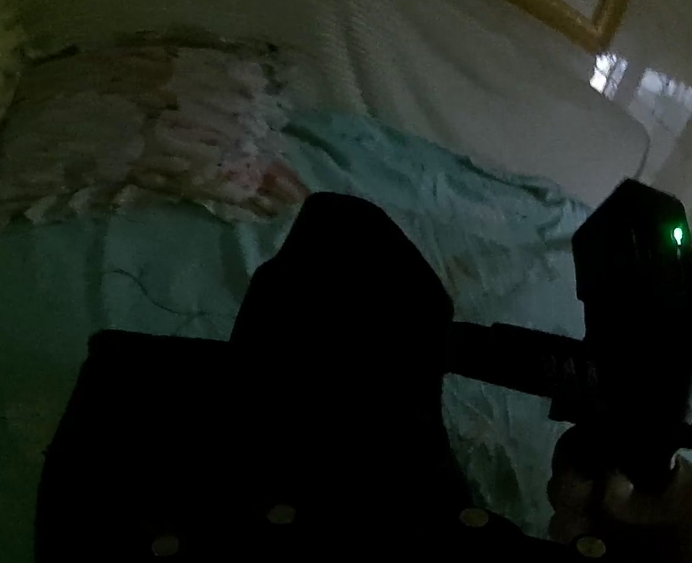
Q: Give the depth of the spot at pixel <64, 243> relative to the camera. A rough figure will do.
A: 314 mm
Q: For this image, is the folded pink-and-white blanket @ <167, 129> less than 940 mm away from the camera?
A: yes
Q: How much is the distance from the spot at pixel <64, 243> to the folded pink-and-white blanket @ <167, 129>? A rough figure will do.
A: 170 mm
Q: Is the spot at pixel <361, 128> out past 1000 mm from the camera?
A: no
